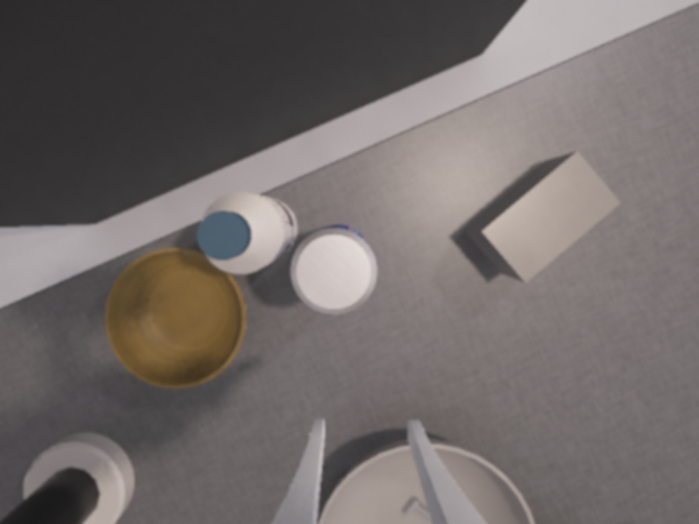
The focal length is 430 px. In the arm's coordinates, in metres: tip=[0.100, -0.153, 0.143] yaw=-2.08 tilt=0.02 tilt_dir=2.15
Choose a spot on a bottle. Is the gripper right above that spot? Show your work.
Bottle: pixel (237, 234)
Spot straight below the gripper: (355, 298)
Offset right in the picture ≈ -0.073 m
Offset up in the picture ≈ 0.063 m
Picture right, in the arm's axes = (cos(yaw), sin(yaw)) = (cos(-2.08), sin(-2.08)) = (-0.487, -0.873)
Picture up, in the arm's axes = (-sin(yaw), cos(yaw)) = (0.873, -0.487)
Move = offset right × picture right + offset up × picture up = -0.073 × (-0.487, -0.873) + 0.063 × (0.873, -0.487) = (0.091, 0.033) m
New position = tip + move = (0.100, -0.153) + (0.091, 0.033) = (0.191, -0.120) m
Length of the move = √(0.091² + 0.033²) = 0.097 m
Lined up (within 0.02 m)? 0.097 ≥ 0.02, so no
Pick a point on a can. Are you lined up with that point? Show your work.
Can: pixel (334, 270)
Spot straight below the gripper: (355, 298)
Offset right in the picture ≈ -0.015 m
Offset up in the picture ≈ 0.042 m
Picture right, in the arm's axes = (cos(yaw), sin(yaw)) = (cos(-2.08), sin(-2.08)) = (-0.487, -0.873)
Picture up, in the arm's axes = (-sin(yaw), cos(yaw)) = (0.873, -0.487)
Move = offset right × picture right + offset up × picture up = -0.015 × (-0.487, -0.873) + 0.042 × (0.873, -0.487) = (0.044, -0.007) m
New position = tip + move = (0.100, -0.153) + (0.044, -0.007) = (0.144, -0.160) m
Length of the move = √(0.044² + (-0.007)²) = 0.045 m
Lined up (within 0.02 m)? 0.045 ≥ 0.02, so no
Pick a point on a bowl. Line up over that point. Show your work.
Bowl: pixel (175, 318)
Spot straight below the gripper: (355, 298)
Offset right in the picture ≈ -0.163 m
Offset up in the picture ≈ -0.021 m
Picture right, in the arm's axes = (cos(yaw), sin(yaw)) = (cos(-2.08), sin(-2.08)) = (-0.487, -0.873)
Picture up, in the arm's axes = (-sin(yaw), cos(yaw)) = (0.873, -0.487)
Move = offset right × picture right + offset up × picture up = -0.163 × (-0.487, -0.873) + (-0.021) × (0.873, -0.487) = (0.061, 0.153) m
New position = tip + move = (0.100, -0.153) + (0.061, 0.153) = (0.161, 0.000) m
Length of the move = √(0.061² + 0.153²) = 0.165 m
Lined up to begin with (within 0.02 m)? 0.165 ≥ 0.02, so no
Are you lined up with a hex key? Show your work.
Hex key: pixel (418, 507)
Spot straight below the gripper: (355, 298)
Offset right in the picture ≈ 0.060 m
Offset up in the picture ≈ -0.184 m
Picture right, in the arm's axes = (cos(yaw), sin(yaw)) = (cos(-2.08), sin(-2.08)) = (-0.487, -0.873)
Picture up, in the arm's axes = (-sin(yaw), cos(yaw)) = (0.873, -0.487)
Move = offset right × picture right + offset up × picture up = 0.060 × (-0.487, -0.873) + (-0.184) × (0.873, -0.487) = (-0.190, 0.037) m
New position = tip + move = (0.100, -0.153) + (-0.190, 0.037) = (-0.090, -0.116) m
Length of the move = √((-0.190)² + 0.037²) = 0.194 m
Lined up (within 0.02 m)? 0.194 ≥ 0.02, so no
